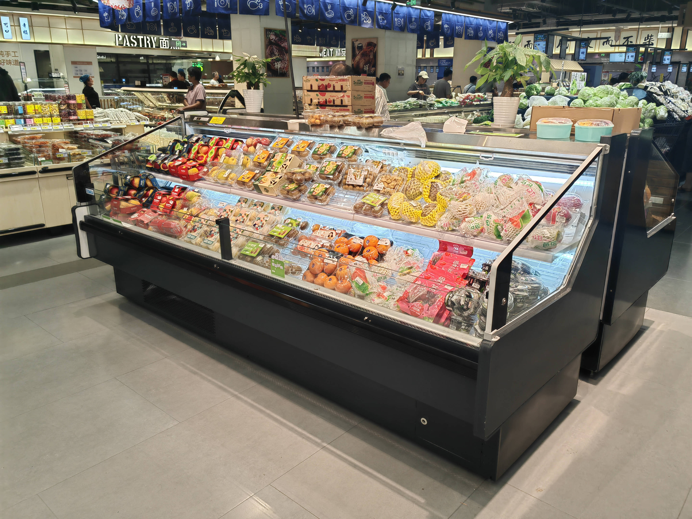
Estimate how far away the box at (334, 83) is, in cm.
369.3
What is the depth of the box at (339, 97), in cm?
373.3
